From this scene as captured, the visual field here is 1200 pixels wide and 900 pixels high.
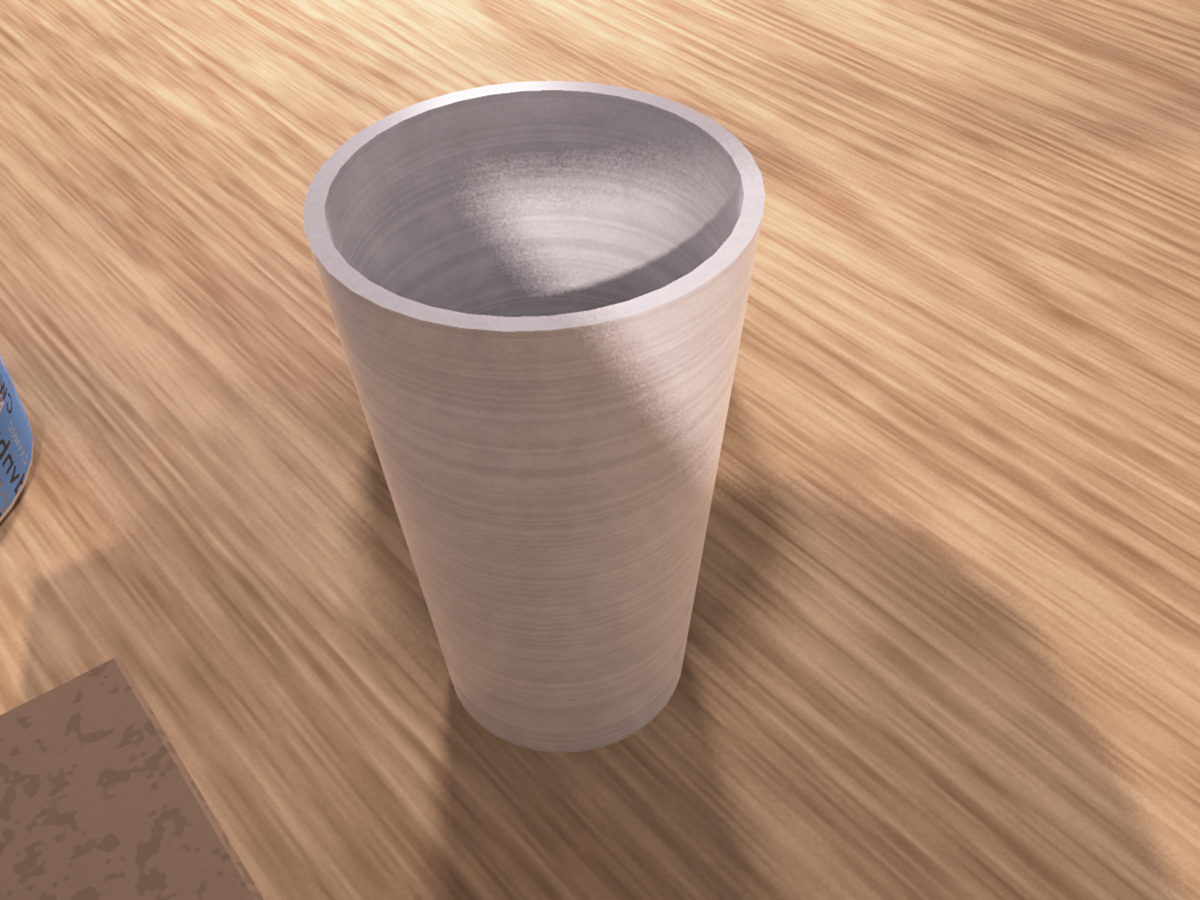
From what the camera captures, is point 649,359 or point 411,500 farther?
point 411,500

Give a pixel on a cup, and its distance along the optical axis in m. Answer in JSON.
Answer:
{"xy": [546, 414], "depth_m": 0.178}

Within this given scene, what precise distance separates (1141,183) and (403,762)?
0.899 feet

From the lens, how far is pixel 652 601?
0.220 meters

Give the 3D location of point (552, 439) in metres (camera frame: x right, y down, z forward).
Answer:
(-0.007, -0.001, 0.182)

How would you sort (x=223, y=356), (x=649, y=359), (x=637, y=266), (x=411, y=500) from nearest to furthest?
(x=649, y=359) → (x=411, y=500) → (x=637, y=266) → (x=223, y=356)

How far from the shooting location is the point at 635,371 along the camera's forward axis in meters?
0.176

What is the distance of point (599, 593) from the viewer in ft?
0.690

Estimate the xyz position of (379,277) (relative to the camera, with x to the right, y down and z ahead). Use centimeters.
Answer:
(-3.5, -2.8, 21.2)

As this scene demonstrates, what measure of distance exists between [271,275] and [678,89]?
0.153 m

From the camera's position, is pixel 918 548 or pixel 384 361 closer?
pixel 384 361

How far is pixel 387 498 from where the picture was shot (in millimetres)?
297

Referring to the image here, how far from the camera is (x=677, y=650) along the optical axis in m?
0.243

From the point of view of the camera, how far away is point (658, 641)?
0.231 meters

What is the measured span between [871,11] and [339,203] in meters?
0.329

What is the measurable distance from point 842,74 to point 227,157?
0.200 metres

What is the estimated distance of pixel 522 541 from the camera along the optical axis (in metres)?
0.199

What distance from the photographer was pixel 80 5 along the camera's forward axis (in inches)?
19.36
